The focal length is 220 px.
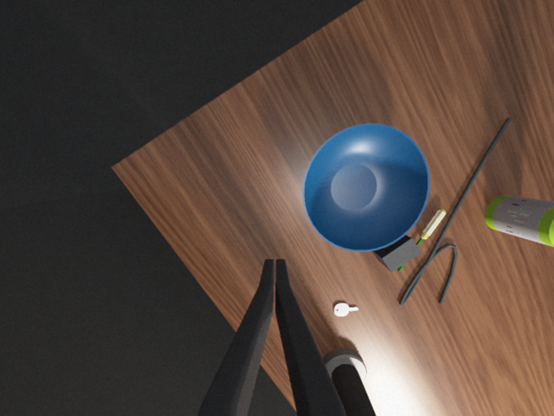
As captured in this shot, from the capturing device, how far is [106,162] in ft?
3.880

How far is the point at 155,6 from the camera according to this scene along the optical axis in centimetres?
104.9

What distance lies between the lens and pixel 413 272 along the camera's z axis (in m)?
0.416

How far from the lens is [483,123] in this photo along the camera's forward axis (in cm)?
36.6

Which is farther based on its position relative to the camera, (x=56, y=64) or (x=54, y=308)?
(x=56, y=64)

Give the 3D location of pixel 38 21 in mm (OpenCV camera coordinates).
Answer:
(-1133, -886, 1046)

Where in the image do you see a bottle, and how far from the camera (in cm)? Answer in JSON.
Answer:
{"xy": [522, 217], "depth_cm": 33.8}

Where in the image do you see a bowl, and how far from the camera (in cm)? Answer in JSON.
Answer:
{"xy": [365, 187], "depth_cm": 37.6}

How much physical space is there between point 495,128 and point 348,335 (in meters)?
0.452

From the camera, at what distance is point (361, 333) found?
1.438 feet

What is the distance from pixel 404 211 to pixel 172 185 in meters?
0.385

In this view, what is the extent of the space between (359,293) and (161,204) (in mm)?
396

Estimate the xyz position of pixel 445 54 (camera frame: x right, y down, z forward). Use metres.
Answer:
(0.262, -0.239, 0.343)

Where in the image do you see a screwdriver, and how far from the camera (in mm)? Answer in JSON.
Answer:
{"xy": [429, 227], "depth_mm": 386}

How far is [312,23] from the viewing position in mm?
1085

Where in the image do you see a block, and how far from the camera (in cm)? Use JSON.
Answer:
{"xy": [397, 253], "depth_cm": 35.5}

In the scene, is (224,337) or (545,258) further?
(224,337)

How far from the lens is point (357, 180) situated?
1.225 ft

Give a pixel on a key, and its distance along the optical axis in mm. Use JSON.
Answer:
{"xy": [343, 308], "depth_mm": 422}

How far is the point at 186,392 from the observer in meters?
0.409

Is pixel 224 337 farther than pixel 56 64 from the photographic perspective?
No

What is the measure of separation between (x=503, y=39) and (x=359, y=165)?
0.287m
